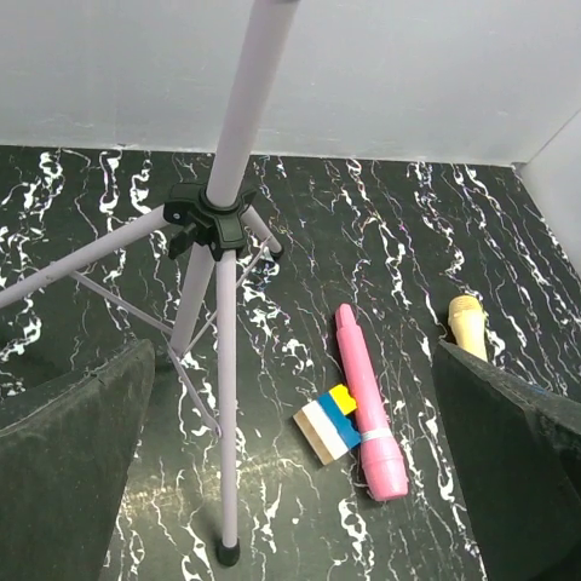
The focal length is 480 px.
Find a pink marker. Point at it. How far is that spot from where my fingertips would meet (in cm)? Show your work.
Where the fingertips would meet: at (292, 352), depth ~ 14.9 cm
Pink marker: at (381, 454), depth ~ 50.2 cm
Ahead = object depth - fingertip depth = 50.2 - 14.9 = 35.3 cm
Right of the fingertips ~ 9.0 cm
Down from the fingertips ~ 15.2 cm
Distance = sqrt(ahead**2 + right**2 + down**2) = sqrt(35.3**2 + 9.0**2 + 15.2**2) = 39.5 cm
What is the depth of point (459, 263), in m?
0.749
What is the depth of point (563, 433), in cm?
7.8
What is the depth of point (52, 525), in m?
0.090
